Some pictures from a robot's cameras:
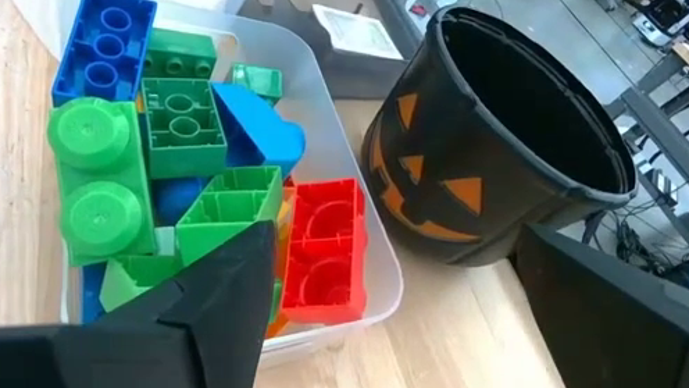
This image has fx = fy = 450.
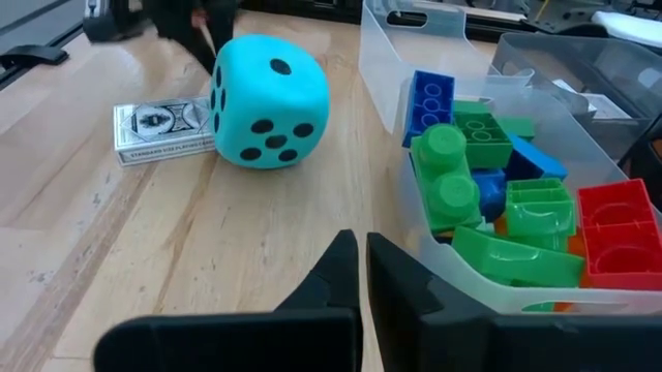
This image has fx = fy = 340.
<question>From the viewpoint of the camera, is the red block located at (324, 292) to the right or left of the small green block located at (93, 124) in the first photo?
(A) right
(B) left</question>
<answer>(A) right</answer>
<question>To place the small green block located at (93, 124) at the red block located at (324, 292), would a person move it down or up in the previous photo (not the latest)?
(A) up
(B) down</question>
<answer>(B) down</answer>
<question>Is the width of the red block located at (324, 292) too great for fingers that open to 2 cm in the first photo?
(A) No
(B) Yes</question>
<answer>(B) Yes</answer>
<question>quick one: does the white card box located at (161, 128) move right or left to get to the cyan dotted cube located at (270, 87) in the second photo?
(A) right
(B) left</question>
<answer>(A) right</answer>
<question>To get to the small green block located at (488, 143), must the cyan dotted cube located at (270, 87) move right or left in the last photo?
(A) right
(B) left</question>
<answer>(A) right</answer>
